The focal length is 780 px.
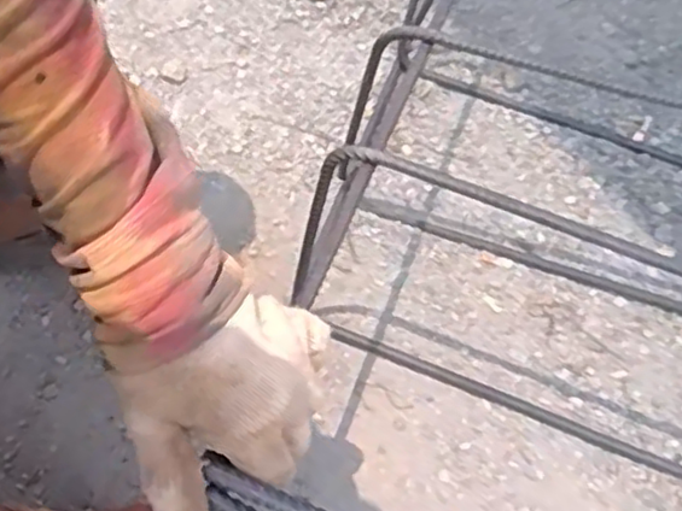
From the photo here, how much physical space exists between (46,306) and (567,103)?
0.636 m

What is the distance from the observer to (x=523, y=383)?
74.2 centimetres

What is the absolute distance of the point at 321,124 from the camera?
2.916 feet

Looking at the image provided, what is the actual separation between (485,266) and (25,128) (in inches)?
22.31

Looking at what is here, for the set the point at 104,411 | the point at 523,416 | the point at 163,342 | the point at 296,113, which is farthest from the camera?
the point at 296,113

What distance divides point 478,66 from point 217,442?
703 millimetres

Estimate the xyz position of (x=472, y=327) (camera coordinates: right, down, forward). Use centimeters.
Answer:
(12.5, 7.0, 77.3)

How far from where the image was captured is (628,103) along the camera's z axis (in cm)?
96.0

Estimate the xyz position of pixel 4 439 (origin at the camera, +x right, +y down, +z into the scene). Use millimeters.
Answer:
(-283, 155, 631)

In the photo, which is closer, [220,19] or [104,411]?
[104,411]

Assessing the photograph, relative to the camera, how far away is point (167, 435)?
1.218 feet

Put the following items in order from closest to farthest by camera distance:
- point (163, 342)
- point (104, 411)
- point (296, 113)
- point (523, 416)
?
point (163, 342), point (104, 411), point (523, 416), point (296, 113)

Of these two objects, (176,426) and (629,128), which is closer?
(176,426)

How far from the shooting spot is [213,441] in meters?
0.380

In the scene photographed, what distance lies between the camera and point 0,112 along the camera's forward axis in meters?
0.323

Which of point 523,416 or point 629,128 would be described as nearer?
point 523,416

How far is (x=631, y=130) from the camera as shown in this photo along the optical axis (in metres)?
0.949

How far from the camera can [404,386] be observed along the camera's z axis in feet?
2.378

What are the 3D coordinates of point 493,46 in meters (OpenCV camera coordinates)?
(0.185, -0.258, 0.992)

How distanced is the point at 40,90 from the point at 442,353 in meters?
0.509

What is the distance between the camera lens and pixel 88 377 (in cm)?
67.2

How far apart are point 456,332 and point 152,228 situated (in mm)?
463

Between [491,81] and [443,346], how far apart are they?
0.372 metres
